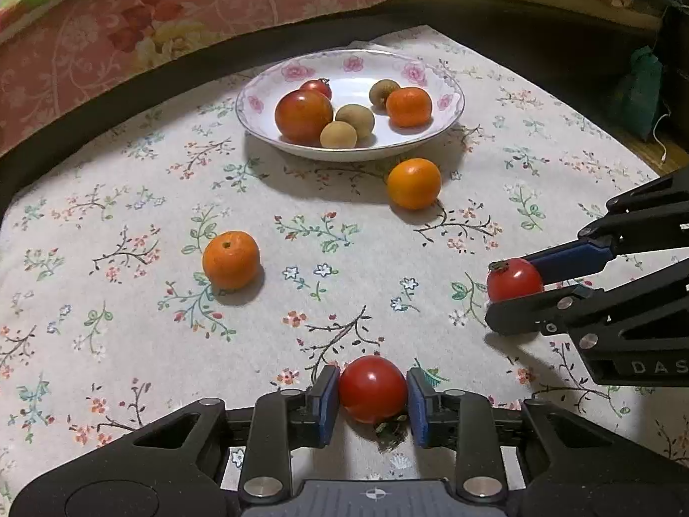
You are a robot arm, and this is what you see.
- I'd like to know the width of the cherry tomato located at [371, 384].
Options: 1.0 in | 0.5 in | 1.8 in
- 1.0 in
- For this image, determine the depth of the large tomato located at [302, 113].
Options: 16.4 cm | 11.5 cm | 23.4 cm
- 23.4 cm
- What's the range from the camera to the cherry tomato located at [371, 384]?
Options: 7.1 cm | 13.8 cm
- 13.8 cm
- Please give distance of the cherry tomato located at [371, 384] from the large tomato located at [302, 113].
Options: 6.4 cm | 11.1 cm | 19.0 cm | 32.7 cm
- 19.0 cm
